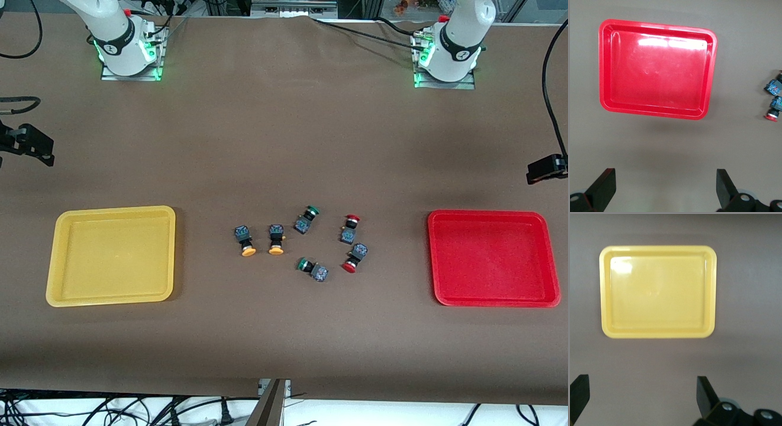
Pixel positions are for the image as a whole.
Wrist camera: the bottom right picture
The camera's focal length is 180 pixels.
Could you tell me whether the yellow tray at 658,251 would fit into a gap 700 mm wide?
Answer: Yes.
